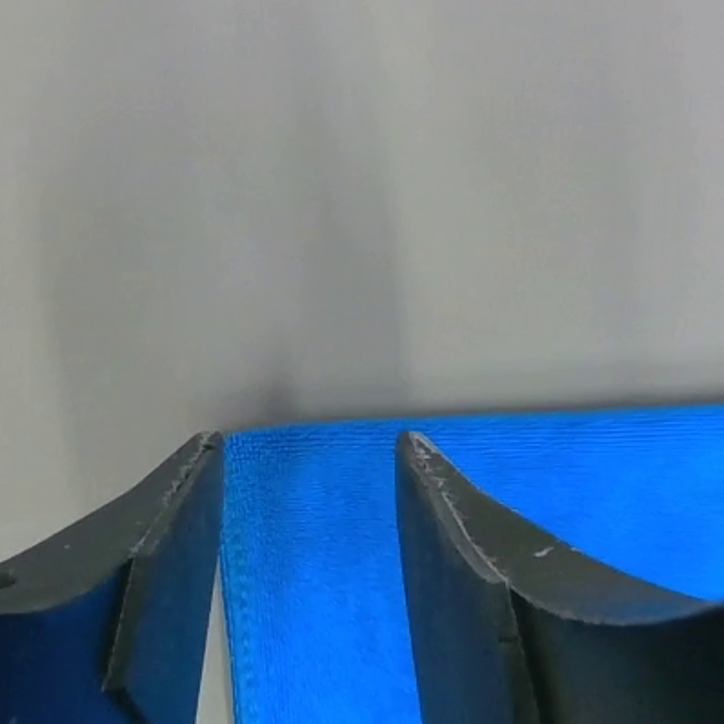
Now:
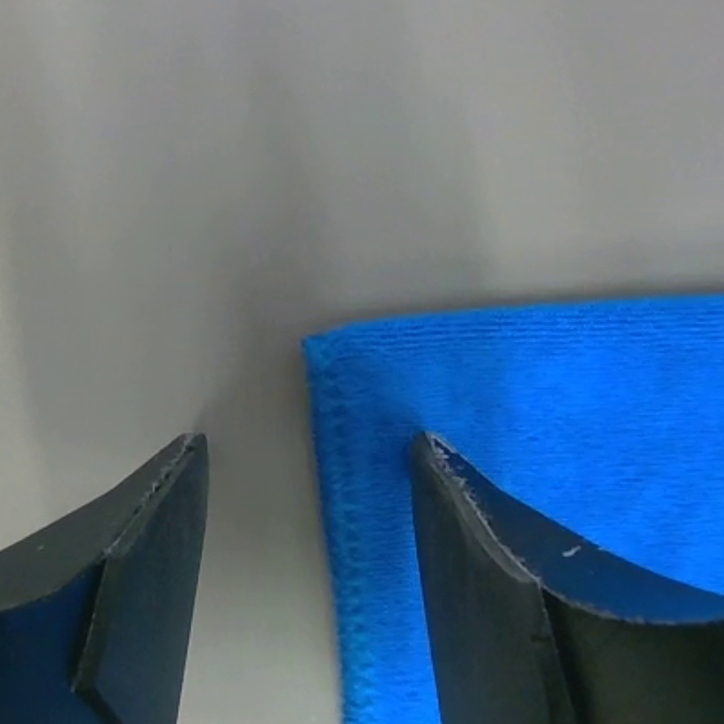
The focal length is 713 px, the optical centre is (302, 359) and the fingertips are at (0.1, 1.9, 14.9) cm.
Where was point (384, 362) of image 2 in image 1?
[270, 462]
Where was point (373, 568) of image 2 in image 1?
[261, 632]
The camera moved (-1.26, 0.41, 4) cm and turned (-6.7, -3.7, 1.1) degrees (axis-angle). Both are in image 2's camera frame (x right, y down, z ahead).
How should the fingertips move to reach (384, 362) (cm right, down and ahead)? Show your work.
In image 1: (270, 462)
Lens distortion: small
With the camera's turn undone = (270, 462) rotated by (6.7, 3.7, -1.1) degrees = (317, 378)
Shift in x = 317 - 384 = -67 px
Pixels from centre = 317 - 302 = 15 px
Depth = (focal length × move right - pixels from centre × move ahead) / shift = (713 × (-1.26) - 15 × 4) / (-67) = (-898.38 - 60) / (-67) = -958.38 / (-67) = 14.3 cm
Right of the camera = (x - centre x) × depth / focal length = (384 - 302) × 14.3 / 713 = 1.6 cm
Down from the camera = (y - centre y) × depth / focal length = (362 - 359) × 14.3 / 713 = 0.1 cm
From the fingertips = (right, down, depth) - fingertips = (1.6, 0.1, 14.3) - (0.1, 1.9, 14.9) = (1.5, -1.8, -0.6) cm
Would closing now pinch that exact spot? maybe
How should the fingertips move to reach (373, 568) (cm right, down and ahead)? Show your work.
In image 1: (261, 632)
Lens distortion: small
With the camera's turn undone = (261, 632) rotated by (6.7, 3.7, -1.1) degrees = (312, 540)
Shift in x = 312 - 373 = -61 px
Pixels from centre = 312 - 302 = 10 px
Depth = (focal length × move right - pixels from centre × move ahead) / shift = (713 × (-1.26) - 10 × 4) / (-61) = (-898.38 - 40) / (-61) = -938.38 / (-61) = 15.4 cm
Right of the camera = (x - centre x) × depth / focal length = (373 - 302) × 15.4 / 713 = 1.5 cm
Down from the camera = (y - centre y) × depth / focal length = (568 - 359) × 15.4 / 713 = 4.5 cm
From the fingertips = (right, down, depth) - fingertips = (1.5, 4.5, 15.4) - (0.1, 1.9, 14.9) = (1.4, 2.6, 0.5) cm
Would closing now pinch that exact spot? no
